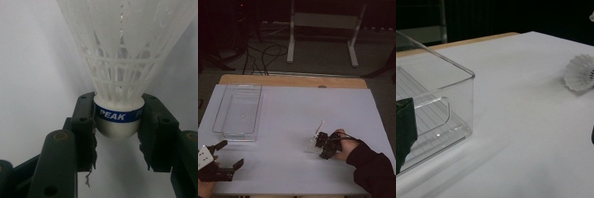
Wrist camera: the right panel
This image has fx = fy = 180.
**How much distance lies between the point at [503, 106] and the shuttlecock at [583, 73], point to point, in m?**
Roughly 0.175 meters.

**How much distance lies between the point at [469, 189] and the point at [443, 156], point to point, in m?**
Roughly 0.047 meters.

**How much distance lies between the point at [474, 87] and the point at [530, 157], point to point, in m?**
Roughly 0.166 meters.

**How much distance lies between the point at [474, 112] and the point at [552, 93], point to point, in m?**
Roughly 0.146 meters.

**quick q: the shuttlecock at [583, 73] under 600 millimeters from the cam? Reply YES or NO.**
YES.

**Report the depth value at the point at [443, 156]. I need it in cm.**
Roughly 18.6 centimeters.

